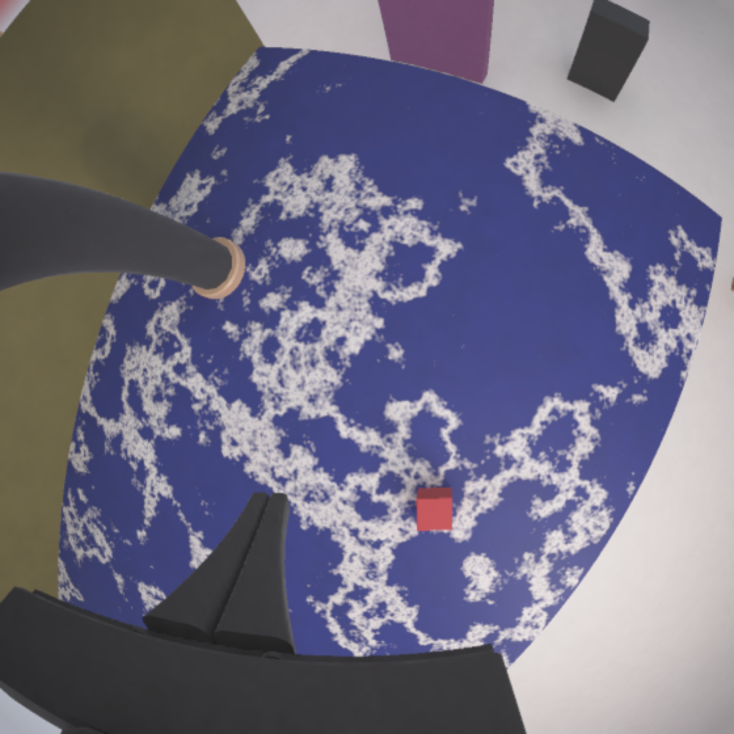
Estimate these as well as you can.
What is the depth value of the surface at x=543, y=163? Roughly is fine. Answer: approx. 417 mm
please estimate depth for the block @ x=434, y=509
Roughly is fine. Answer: approx. 396 mm
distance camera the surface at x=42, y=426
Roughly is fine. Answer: approx. 485 mm
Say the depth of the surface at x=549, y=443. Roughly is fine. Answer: approx. 412 mm
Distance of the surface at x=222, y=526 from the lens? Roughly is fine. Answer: approx. 494 mm
